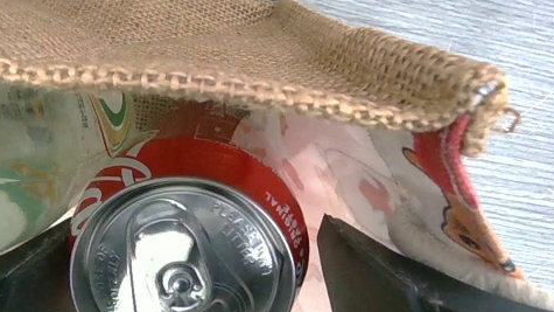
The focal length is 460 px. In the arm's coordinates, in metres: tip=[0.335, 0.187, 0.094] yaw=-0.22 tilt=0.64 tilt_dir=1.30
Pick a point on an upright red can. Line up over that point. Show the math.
Upright red can: at (183, 278)
Going straight down, the gripper lands at: (202, 227)
Offset right in the image ≈ -0.006 m
Offset up in the image ≈ 0.001 m
Image right, in the arm's axes = (cos(yaw), sin(yaw)) = (cos(-0.22), sin(-0.22)) = (0.976, -0.218)
Image up, in the arm's axes = (-sin(yaw), cos(yaw)) = (0.218, 0.976)
Move = offset right * image right + offset up * image up = -0.006 * (0.976, -0.218) + 0.001 * (0.218, 0.976) = (-0.006, 0.002) m
Goal = tip + move = (0.335, 0.187) + (-0.006, 0.002) = (0.329, 0.189) m
Length of the move = sqrt((-0.006)^2 + 0.002^2) = 0.006 m
Lined up to begin with (within 0.02 m)? 0.006 < 0.02, so yes
